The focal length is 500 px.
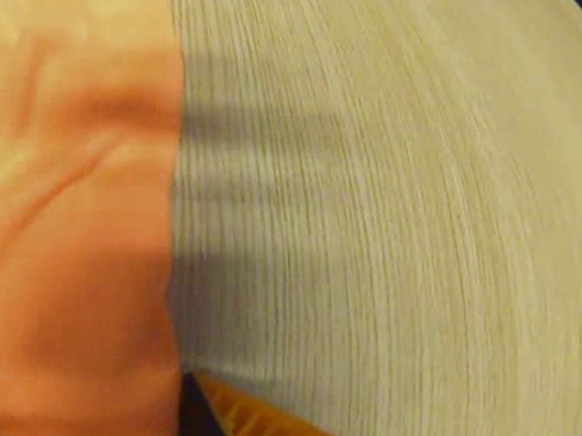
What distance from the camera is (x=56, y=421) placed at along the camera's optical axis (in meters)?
0.124

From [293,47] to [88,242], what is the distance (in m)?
0.147

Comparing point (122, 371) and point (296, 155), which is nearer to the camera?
point (122, 371)

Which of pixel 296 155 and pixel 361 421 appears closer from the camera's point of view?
pixel 361 421

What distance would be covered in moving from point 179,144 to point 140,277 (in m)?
0.061

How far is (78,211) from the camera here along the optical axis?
152mm

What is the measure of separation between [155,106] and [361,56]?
0.393 feet

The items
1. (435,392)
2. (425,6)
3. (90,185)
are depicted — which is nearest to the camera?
(90,185)

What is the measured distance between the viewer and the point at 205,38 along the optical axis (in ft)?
0.692

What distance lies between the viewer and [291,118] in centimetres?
20.6

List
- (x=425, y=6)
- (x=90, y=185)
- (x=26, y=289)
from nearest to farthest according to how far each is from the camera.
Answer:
1. (x=26, y=289)
2. (x=90, y=185)
3. (x=425, y=6)

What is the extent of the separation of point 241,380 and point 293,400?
2.1 cm

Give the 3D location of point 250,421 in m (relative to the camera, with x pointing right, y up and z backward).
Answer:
(-0.006, -0.061, -0.122)

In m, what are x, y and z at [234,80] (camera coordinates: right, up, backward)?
(-0.022, 0.067, -0.204)

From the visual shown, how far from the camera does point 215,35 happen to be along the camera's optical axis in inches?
8.42

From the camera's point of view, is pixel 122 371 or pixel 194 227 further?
pixel 194 227

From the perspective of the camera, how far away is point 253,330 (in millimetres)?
163

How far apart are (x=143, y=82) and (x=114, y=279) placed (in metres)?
0.093

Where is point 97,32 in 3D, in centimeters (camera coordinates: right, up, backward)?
(-7.9, 9.4, -18.8)

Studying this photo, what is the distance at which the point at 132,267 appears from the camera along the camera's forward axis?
152mm

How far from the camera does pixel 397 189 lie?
211 millimetres

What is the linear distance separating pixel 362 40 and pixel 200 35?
0.304 ft

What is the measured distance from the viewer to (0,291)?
0.430 feet
